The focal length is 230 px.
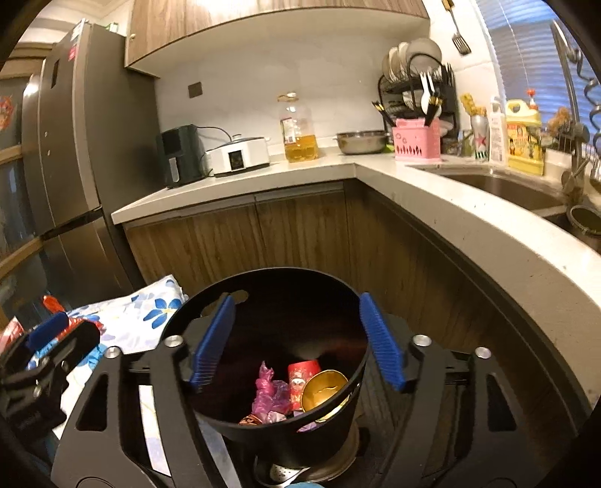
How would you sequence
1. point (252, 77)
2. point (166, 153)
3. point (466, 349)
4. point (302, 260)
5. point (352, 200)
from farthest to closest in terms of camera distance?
1. point (252, 77)
2. point (166, 153)
3. point (302, 260)
4. point (352, 200)
5. point (466, 349)

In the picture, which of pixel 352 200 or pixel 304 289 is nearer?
pixel 304 289

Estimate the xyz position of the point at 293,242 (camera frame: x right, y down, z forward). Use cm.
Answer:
(-1.5, 1.3, 79.3)

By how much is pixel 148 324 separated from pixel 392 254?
1.824ft

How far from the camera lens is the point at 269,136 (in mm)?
1141

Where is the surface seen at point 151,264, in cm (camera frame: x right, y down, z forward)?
(-62.1, 10.7, 83.1)

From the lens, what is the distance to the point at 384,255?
59.3 centimetres

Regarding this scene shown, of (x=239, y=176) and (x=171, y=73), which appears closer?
(x=239, y=176)

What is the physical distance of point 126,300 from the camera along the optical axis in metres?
0.442

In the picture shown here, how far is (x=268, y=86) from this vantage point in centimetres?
103.6

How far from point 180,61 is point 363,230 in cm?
138.9

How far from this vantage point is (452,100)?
0.685 metres

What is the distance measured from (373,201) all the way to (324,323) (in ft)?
1.419

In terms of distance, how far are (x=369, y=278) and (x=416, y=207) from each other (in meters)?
0.522

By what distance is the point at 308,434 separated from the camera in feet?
0.458

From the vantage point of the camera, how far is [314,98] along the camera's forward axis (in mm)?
1065

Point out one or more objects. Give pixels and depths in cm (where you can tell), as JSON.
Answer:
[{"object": "dark fridge", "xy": [75, 150]}, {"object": "red-star can", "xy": [482, 142], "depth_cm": 56.7}, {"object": "yellow detergent jug", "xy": [524, 141]}, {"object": "pale L-shaped counter", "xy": [240, 184], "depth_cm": 69.8}, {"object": "oil bottle", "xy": [297, 130], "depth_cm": 94.1}]

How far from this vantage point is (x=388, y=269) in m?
0.564
